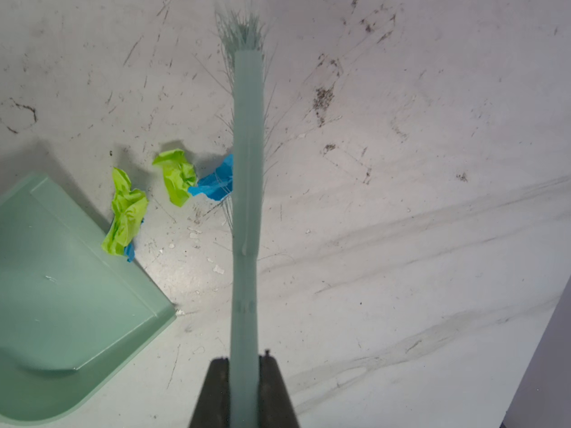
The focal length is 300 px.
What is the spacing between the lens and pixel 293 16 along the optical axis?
0.711 feet

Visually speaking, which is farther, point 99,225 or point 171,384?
point 171,384

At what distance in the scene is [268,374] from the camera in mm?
84

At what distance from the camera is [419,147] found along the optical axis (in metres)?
0.28

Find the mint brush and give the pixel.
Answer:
(248, 149)

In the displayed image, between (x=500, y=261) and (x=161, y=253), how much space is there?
34.2 cm

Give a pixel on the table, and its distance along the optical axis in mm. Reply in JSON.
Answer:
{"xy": [422, 172], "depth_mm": 292}

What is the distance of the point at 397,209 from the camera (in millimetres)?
294

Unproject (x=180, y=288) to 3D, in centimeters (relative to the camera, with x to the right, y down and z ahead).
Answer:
(-8.8, 5.7, 24.3)

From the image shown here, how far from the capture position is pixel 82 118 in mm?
186

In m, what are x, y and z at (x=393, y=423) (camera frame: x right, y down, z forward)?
(0.117, 0.219, 0.373)

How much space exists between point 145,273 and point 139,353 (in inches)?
2.75

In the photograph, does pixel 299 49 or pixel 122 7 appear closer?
pixel 122 7

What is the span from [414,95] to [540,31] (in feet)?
0.42

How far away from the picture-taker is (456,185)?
30.9 centimetres

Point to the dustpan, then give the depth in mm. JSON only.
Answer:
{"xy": [23, 303], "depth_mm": 202}

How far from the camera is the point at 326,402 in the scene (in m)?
0.33

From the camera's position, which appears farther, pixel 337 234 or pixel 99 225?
pixel 337 234

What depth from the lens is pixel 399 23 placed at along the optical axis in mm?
246

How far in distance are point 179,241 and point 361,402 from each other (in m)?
0.26

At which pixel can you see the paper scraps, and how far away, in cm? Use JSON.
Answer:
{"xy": [175, 175], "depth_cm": 21.2}
